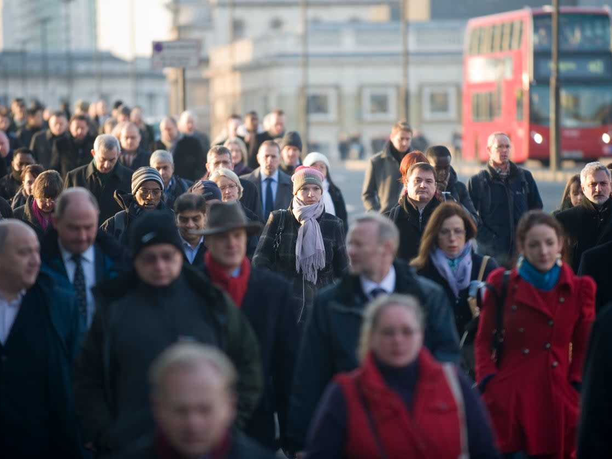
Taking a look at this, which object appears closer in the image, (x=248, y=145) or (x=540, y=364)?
(x=540, y=364)

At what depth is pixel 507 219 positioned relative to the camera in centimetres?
2411

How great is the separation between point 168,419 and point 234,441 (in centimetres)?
47

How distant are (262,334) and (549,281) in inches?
55.8

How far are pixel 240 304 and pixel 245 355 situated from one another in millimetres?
1241

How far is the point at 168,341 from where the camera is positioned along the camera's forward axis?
11.1 metres

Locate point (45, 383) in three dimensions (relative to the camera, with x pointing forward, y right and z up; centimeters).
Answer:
(1209, -118, -70)

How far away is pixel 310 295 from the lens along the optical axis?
1778cm

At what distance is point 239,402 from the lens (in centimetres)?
1112

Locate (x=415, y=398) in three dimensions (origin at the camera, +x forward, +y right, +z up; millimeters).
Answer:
(9414, 387, -597)

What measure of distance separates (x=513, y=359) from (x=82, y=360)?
247 cm

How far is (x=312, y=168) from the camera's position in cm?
1962

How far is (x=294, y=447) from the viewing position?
37.8ft

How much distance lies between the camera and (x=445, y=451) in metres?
9.39

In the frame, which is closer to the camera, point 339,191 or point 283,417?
point 283,417

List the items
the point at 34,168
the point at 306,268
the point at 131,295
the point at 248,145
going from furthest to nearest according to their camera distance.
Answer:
the point at 248,145, the point at 34,168, the point at 306,268, the point at 131,295

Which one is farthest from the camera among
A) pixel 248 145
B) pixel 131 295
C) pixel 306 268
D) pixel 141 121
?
pixel 141 121

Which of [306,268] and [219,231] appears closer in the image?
[219,231]

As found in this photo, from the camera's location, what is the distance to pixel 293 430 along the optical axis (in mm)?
11234

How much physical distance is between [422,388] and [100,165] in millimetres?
14587

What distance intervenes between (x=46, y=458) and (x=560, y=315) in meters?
2.61

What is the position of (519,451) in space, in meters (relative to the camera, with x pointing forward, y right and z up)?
(12.89, 1.03, -1.07)

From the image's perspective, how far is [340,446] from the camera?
369 inches
